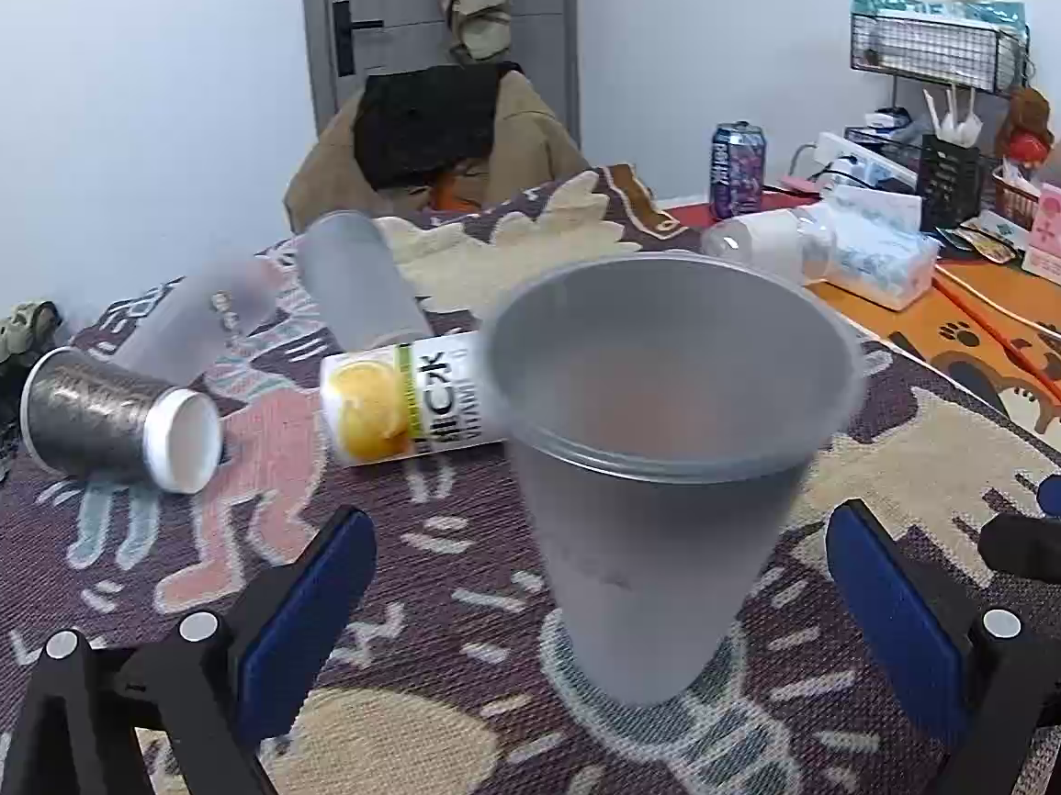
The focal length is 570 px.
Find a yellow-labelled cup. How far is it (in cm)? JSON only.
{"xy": [407, 409], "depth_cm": 27.1}
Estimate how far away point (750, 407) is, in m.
0.16
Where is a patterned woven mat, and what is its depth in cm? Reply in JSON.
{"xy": [453, 689], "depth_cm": 18.9}
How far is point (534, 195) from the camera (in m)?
0.59
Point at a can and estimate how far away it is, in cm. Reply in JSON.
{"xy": [738, 171], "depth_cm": 60.0}
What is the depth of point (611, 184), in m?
0.64
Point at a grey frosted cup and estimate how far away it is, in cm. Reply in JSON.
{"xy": [664, 442], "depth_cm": 17.3}
